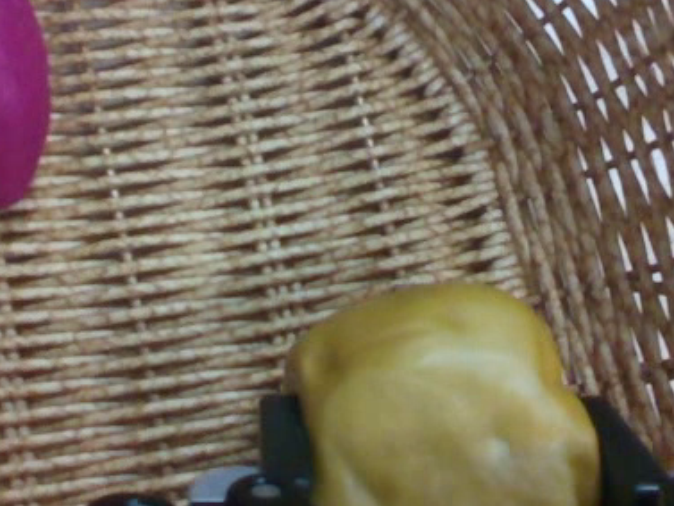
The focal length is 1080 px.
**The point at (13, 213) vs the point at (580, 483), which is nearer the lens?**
The point at (580, 483).

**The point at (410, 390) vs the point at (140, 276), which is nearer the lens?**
The point at (410, 390).

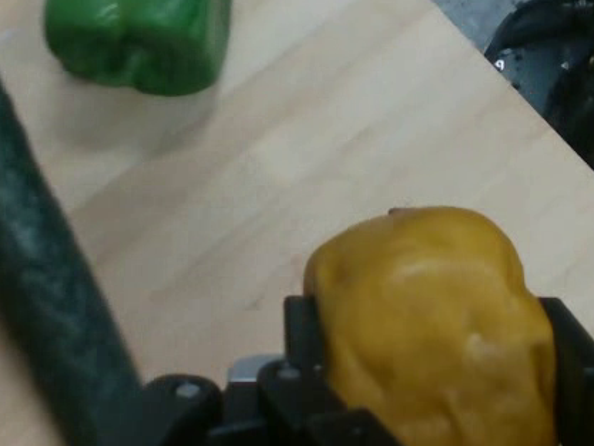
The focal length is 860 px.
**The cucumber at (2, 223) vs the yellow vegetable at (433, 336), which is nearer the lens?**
The yellow vegetable.

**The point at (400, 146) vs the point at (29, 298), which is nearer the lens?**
The point at (29, 298).

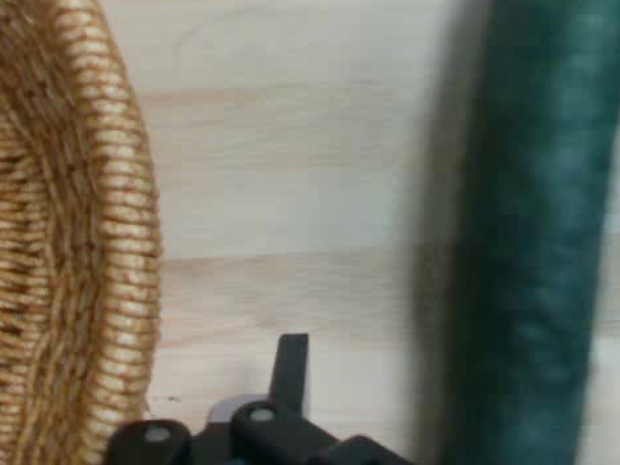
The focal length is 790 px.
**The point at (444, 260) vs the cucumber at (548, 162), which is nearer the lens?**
The cucumber at (548, 162).

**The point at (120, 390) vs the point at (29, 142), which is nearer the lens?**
The point at (120, 390).

